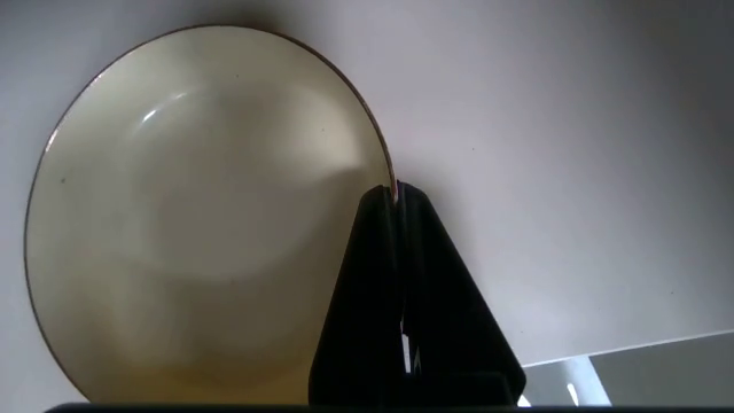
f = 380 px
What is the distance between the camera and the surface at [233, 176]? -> 172 millimetres
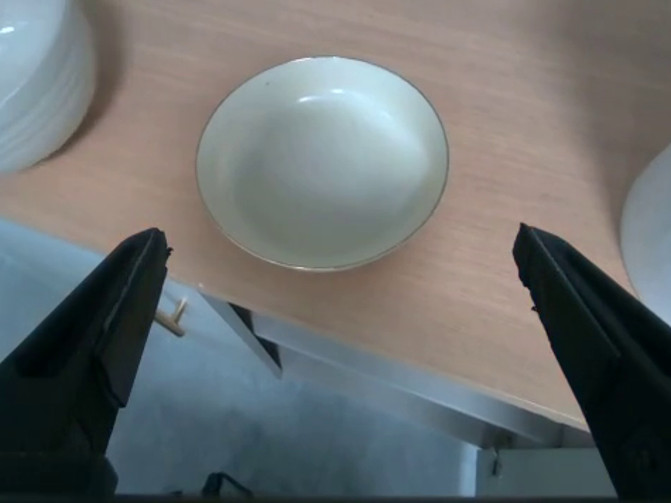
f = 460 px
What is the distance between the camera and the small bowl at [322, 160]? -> 298 millimetres
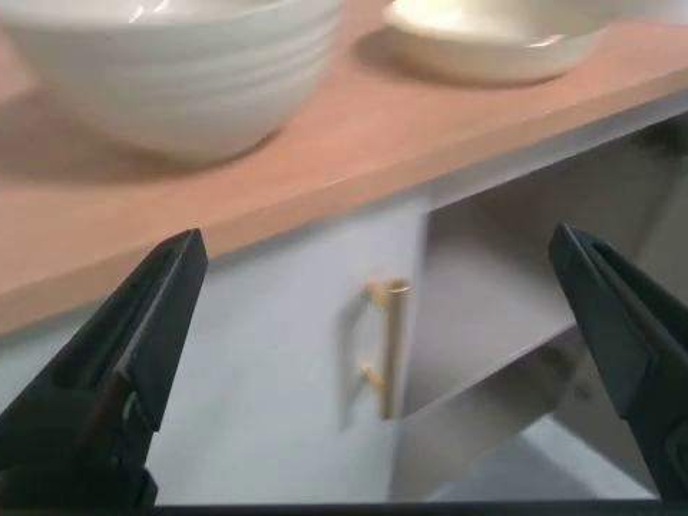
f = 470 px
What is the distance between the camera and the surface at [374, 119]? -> 276 millimetres
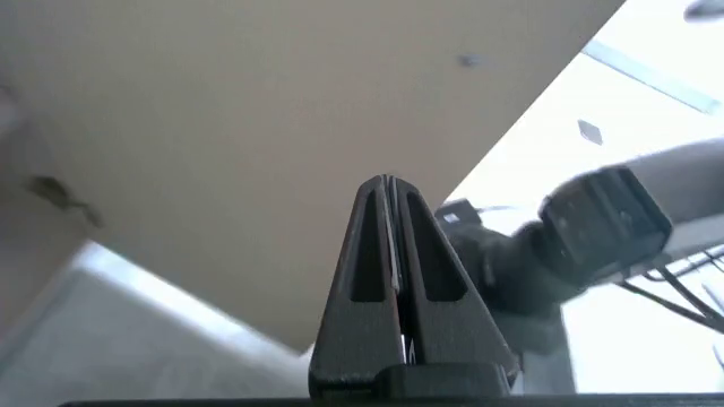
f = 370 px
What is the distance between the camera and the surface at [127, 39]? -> 327 millimetres
